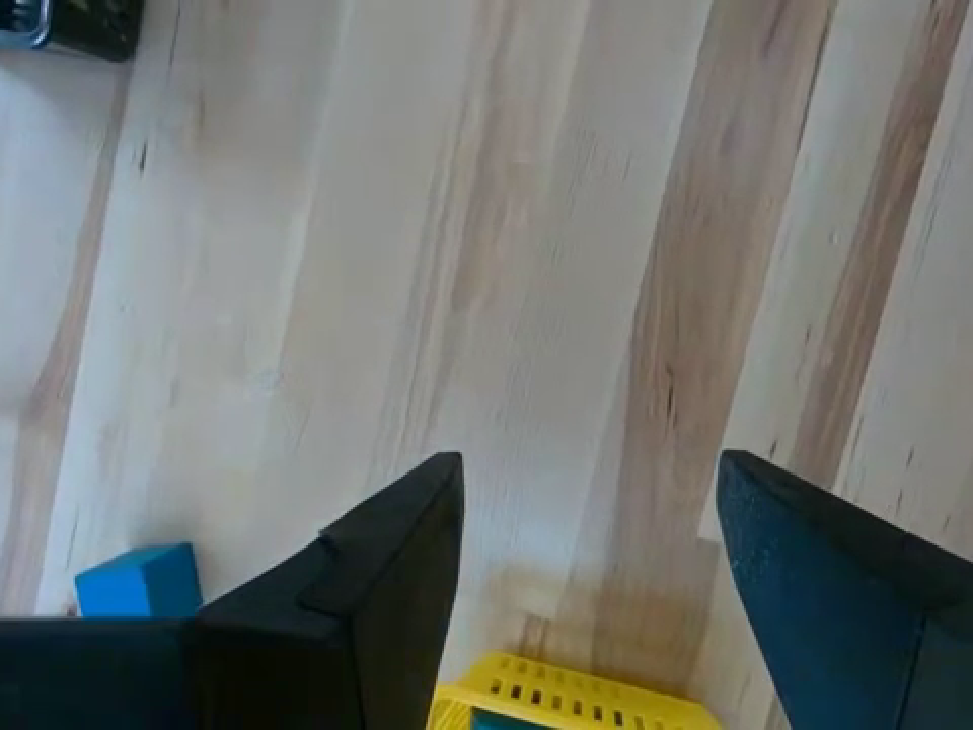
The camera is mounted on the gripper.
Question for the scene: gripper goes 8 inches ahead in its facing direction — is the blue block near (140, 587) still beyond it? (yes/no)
No.
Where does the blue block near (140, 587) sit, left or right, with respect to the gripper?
Pretty sure it's left.
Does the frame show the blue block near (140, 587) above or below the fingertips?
In the frame, the blue block near (140, 587) is below the fingertips.
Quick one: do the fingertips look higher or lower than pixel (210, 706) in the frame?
The fingertips are higher in the frame.
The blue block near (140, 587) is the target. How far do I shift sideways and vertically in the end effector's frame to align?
Go 6.5 inches left and 4.3 inches down.
